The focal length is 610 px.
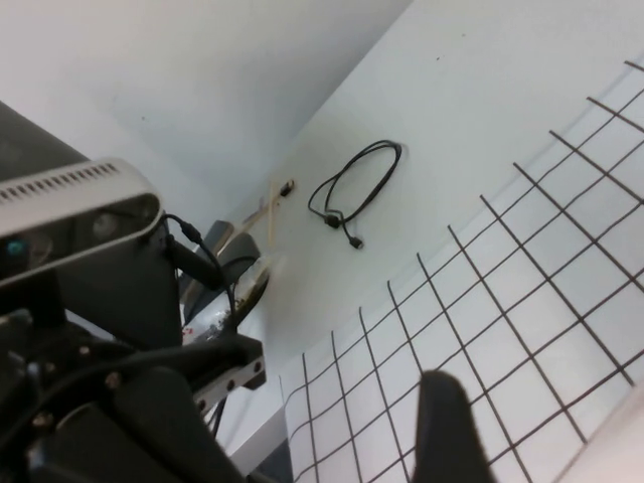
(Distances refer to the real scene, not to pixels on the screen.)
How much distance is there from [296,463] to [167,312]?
0.235 metres

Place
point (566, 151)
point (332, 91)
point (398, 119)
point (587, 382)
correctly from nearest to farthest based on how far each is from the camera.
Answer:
point (587, 382) → point (566, 151) → point (398, 119) → point (332, 91)

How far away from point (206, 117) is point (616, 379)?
0.764 meters

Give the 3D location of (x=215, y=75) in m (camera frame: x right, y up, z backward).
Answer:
(-0.160, 0.273, -0.937)

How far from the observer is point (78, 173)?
8.79 inches

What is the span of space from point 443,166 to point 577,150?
0.152 meters

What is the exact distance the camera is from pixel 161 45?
894 millimetres

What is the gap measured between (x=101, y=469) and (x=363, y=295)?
0.417 meters

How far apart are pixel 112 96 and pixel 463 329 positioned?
684 mm

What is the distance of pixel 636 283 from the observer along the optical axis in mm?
382

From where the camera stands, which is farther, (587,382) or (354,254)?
(354,254)

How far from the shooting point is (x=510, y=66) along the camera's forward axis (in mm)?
636

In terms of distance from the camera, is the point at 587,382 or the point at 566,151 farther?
the point at 566,151

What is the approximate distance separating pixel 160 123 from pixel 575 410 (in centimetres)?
77.4

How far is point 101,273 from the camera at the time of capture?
0.599 meters

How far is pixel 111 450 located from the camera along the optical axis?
18.0cm

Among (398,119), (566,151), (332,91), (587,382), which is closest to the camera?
(587,382)

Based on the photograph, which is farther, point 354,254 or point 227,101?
point 227,101

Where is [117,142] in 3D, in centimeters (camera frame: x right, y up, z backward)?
(-31.6, 17.5, -95.6)

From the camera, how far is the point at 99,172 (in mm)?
227

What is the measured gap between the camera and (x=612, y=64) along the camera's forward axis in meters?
0.520

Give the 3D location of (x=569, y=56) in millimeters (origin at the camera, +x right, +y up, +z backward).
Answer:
(231, 184, -572)

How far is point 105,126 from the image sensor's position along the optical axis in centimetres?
93.9
